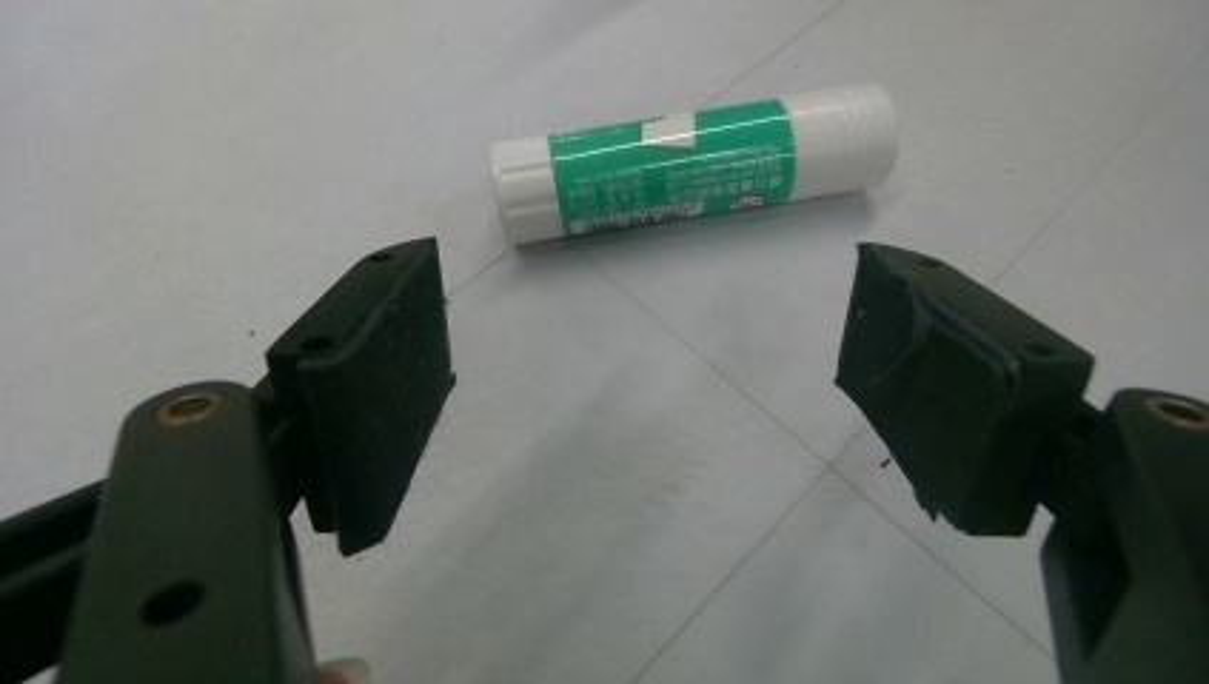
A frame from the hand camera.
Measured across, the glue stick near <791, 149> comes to 2.4 centimeters.
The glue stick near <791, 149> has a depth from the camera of 14.6 centimeters.
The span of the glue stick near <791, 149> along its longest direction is 9.6 centimeters.
